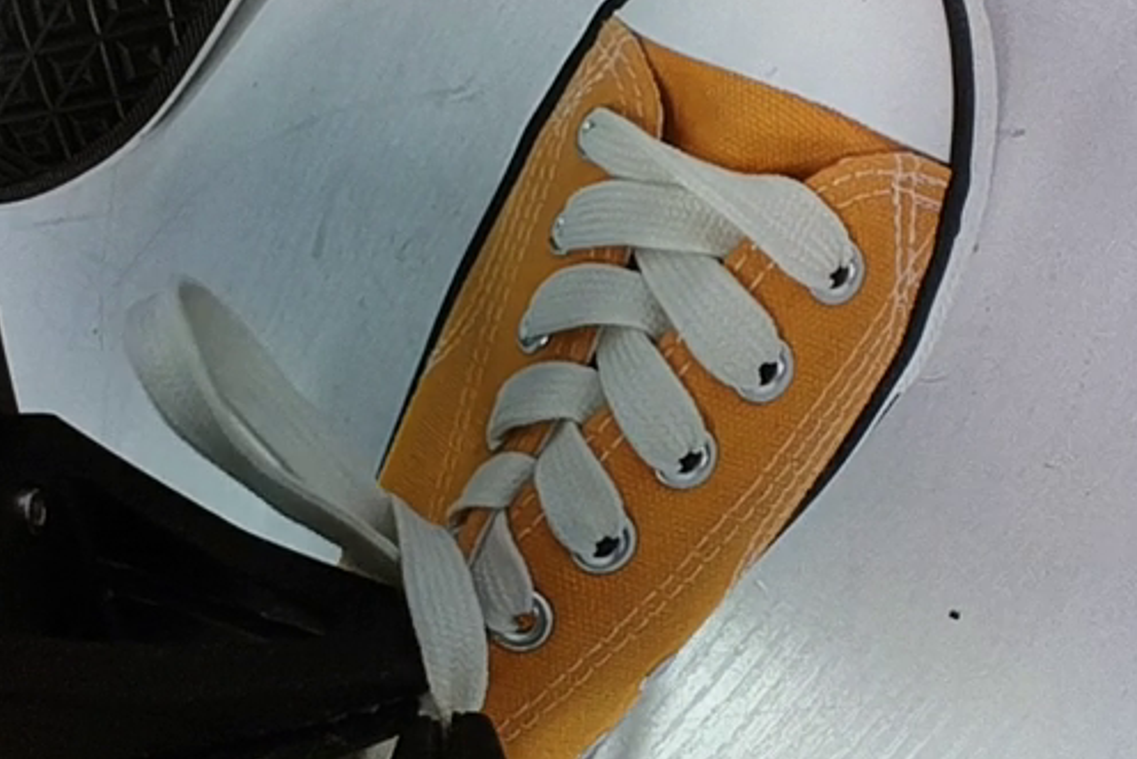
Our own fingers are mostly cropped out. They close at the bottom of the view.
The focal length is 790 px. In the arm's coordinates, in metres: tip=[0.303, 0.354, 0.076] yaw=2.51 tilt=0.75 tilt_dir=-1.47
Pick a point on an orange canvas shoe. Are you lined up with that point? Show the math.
Orange canvas shoe: at (709, 274)
Where the gripper would land if lowered vertically: (534, 693)
Gap right in the picture: about 0.025 m
Gap up in the picture: about 0.062 m
Picture right, in the arm's axes = (cos(yaw), sin(yaw)) = (cos(2.51), sin(2.51)) = (-0.807, 0.590)
Picture up, in the arm's axes = (-sin(yaw), cos(yaw)) = (-0.590, -0.807)
Move = gap right * picture right + gap up * picture up = 0.025 * (-0.807, 0.590) + 0.062 * (-0.590, -0.807) = (-0.057, -0.035) m
New position = tip + move = (0.303, 0.354) + (-0.057, -0.035) = (0.246, 0.319) m
Distance to move = sqrt((-0.057)^2 + (-0.035)^2) = 0.067 m
Lined up (within 0.02 m)? 0.067 >= 0.02, so no
